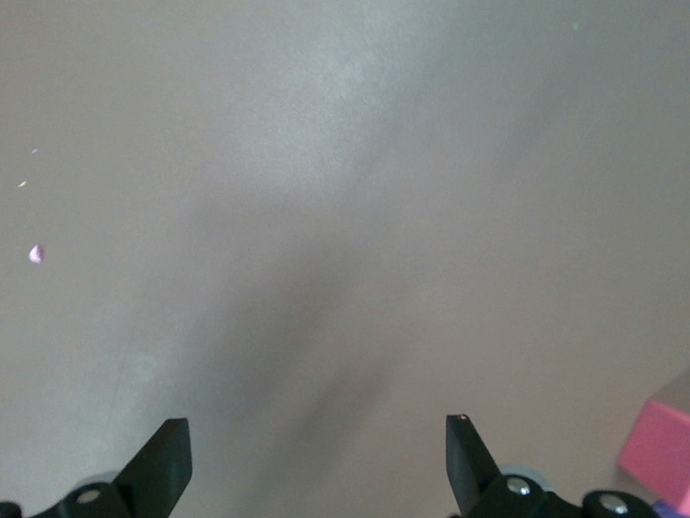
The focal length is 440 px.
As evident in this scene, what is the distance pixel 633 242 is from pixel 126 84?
1.233 ft

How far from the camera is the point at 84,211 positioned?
0.29 metres

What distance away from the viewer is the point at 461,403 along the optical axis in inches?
13.34

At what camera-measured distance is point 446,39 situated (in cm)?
29.0

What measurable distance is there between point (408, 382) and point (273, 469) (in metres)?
0.12

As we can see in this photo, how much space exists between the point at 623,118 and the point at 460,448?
0.29 metres

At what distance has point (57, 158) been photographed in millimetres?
281

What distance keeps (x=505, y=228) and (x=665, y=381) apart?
19.6 cm

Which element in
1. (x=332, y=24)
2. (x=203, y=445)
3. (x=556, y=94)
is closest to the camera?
(x=332, y=24)

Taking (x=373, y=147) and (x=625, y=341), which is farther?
(x=625, y=341)

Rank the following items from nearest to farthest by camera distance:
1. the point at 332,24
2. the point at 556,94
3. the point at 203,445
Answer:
the point at 332,24
the point at 556,94
the point at 203,445

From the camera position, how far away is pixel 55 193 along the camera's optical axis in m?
0.28

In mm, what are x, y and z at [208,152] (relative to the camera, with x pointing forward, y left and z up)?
(288, 90, 71)

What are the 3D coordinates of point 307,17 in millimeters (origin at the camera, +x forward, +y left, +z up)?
(279, 24, 155)

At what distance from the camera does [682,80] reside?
1.012 feet

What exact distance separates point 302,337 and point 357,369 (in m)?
0.05

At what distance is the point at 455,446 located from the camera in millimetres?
134

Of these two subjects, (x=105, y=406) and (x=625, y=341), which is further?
(x=625, y=341)

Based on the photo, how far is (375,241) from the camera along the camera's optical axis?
0.31m

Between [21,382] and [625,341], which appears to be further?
[625,341]

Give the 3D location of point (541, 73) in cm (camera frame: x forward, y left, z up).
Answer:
(29.9, -13.6, 12.8)

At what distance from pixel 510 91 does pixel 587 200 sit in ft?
0.32

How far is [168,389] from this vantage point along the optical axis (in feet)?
1.03
